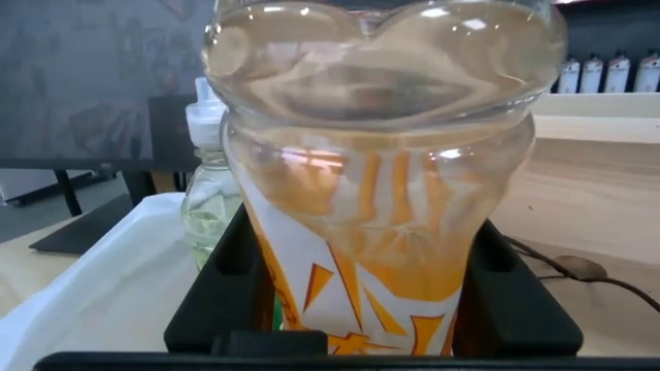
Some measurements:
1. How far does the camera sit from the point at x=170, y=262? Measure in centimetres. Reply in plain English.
From the viewpoint of this photo, the point at x=170, y=262 is 25.8 centimetres away.
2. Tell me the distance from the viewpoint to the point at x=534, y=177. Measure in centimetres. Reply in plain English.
From where the picture was taken, the point at x=534, y=177 is about 38.0 centimetres away.
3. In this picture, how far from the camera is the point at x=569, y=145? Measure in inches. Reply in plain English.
In this image, the depth of the point at x=569, y=145 is roughly 13.7 inches.
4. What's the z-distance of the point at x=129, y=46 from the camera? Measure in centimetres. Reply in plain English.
Along the camera's viewing axis, the point at x=129, y=46 is 44.2 centimetres out.
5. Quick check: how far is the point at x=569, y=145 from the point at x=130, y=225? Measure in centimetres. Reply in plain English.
The point at x=130, y=225 lies at a distance from the point at x=569, y=145 of about 40.3 centimetres.
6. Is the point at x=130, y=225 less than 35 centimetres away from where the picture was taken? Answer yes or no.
Yes
